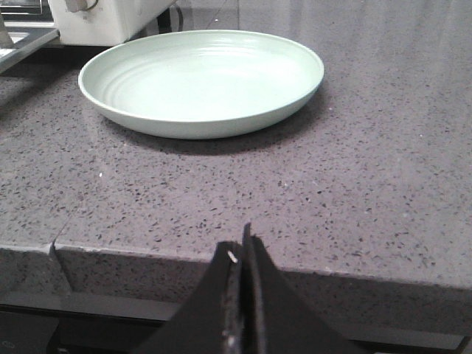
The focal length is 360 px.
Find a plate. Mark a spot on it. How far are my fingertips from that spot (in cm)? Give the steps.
Where the fingertips would meet: at (242, 268), depth ≈ 11.7 cm
Plate: at (209, 84), depth ≈ 33.1 cm
Forward = object depth - fingertip depth = 33.1 - 11.7 = 21.4 cm
Right of the fingertips ≈ -2.5 cm
Down from the fingertips ≈ -10.9 cm
Straight-line distance = √(forward² + right² + down²) = √(21.4² + (-2.5)² + (-10.9)²) = 24.1 cm
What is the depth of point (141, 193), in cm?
21.3
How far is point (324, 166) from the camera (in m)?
0.231
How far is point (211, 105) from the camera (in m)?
0.301
